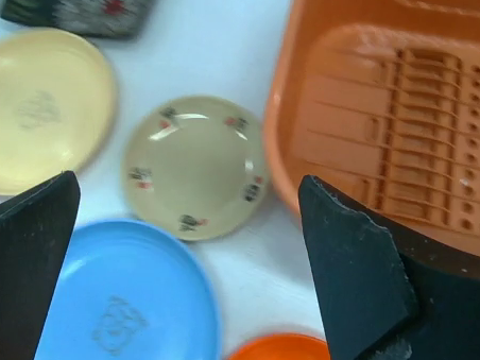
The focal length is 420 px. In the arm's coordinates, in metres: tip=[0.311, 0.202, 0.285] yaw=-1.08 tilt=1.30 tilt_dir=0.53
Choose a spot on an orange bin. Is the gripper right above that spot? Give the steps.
Orange bin: pixel (407, 100)
Where the gripper would land: (236, 269)
Error right in the picture ≈ 0.178 m
Error up in the picture ≈ 0.160 m
Picture right, in the arm's axes = (cos(yaw), sin(yaw)) = (cos(-1.08), sin(-1.08)) = (0.471, -0.882)
Picture up, in the arm's axes = (-sin(yaw), cos(yaw)) = (0.882, 0.471)
Move = error right * picture right + error up * picture up = 0.178 * (0.471, -0.882) + 0.160 * (0.882, 0.471) = (0.225, -0.082) m
New position = tip + move = (0.311, 0.202) + (0.225, -0.082) = (0.536, 0.120) m
Distance to move = sqrt(0.225^2 + (-0.082)^2) = 0.239 m
Lined up (within 0.02 m)? 0.239 >= 0.02, so no
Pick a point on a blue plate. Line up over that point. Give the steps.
Blue plate: pixel (133, 319)
Where the gripper would land: (236, 269)
Error right in the picture ≈ -0.096 m
Error up in the picture ≈ -0.044 m
Picture right, in the arm's axes = (cos(yaw), sin(yaw)) = (cos(-1.08), sin(-1.08)) = (0.471, -0.882)
Picture up, in the arm's axes = (-sin(yaw), cos(yaw)) = (0.882, 0.471)
Move = error right * picture right + error up * picture up = -0.096 * (0.471, -0.882) + (-0.044) * (0.882, 0.471) = (-0.084, 0.064) m
New position = tip + move = (0.311, 0.202) + (-0.084, 0.064) = (0.227, 0.266) m
Distance to move = sqrt((-0.084)^2 + 0.064^2) = 0.106 m
Lined up before moving (within 0.02 m)? 0.106 >= 0.02, so no
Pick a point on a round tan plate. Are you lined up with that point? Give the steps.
Round tan plate: pixel (31, 108)
Where the gripper would land: (236, 269)
Error right in the picture ≈ -0.230 m
Error up in the picture ≈ 0.177 m
Picture right, in the arm's axes = (cos(yaw), sin(yaw)) = (cos(-1.08), sin(-1.08)) = (0.471, -0.882)
Picture up, in the arm's axes = (-sin(yaw), cos(yaw)) = (0.882, 0.471)
Move = error right * picture right + error up * picture up = -0.230 * (0.471, -0.882) + 0.177 * (0.882, 0.471) = (0.048, 0.286) m
New position = tip + move = (0.311, 0.202) + (0.048, 0.286) = (0.359, 0.488) m
Distance to move = sqrt(0.048^2 + 0.286^2) = 0.290 m
Lined up (within 0.02 m)? 0.290 >= 0.02, so no
